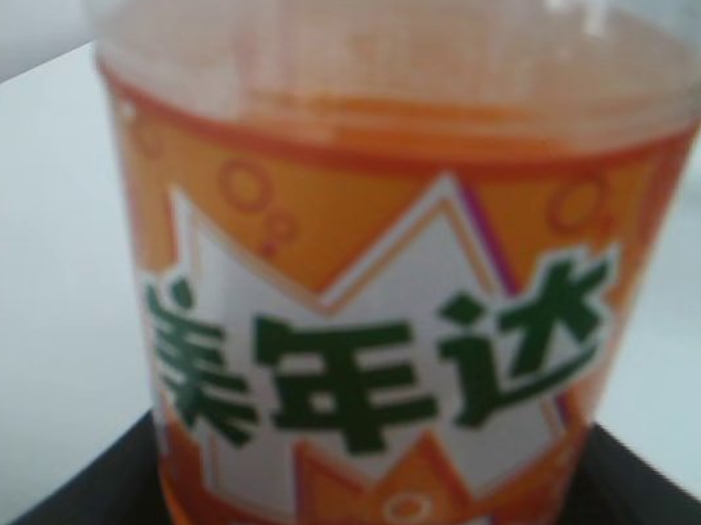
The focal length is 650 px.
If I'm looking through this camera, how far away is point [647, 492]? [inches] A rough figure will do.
The camera is 3 inches from point [647, 492].
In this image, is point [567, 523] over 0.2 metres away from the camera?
No
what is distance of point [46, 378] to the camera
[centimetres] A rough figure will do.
I'd estimate 22 centimetres.
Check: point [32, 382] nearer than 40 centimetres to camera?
Yes
